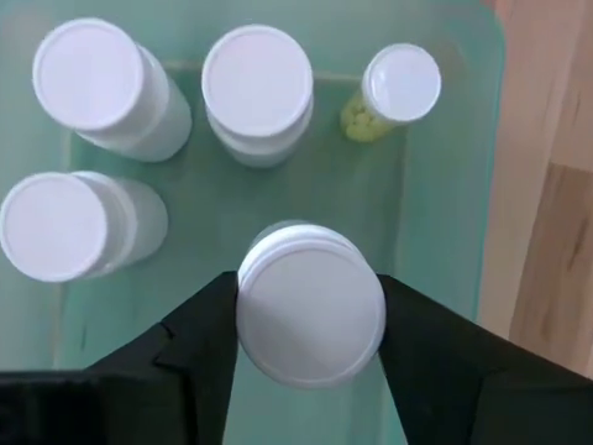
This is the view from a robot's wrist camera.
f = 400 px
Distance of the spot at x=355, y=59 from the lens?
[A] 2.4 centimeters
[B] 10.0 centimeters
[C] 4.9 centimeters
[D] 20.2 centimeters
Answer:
D
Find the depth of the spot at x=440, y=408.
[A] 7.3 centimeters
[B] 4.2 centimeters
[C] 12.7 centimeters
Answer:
A
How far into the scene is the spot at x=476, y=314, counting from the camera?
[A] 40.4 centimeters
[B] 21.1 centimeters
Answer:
B
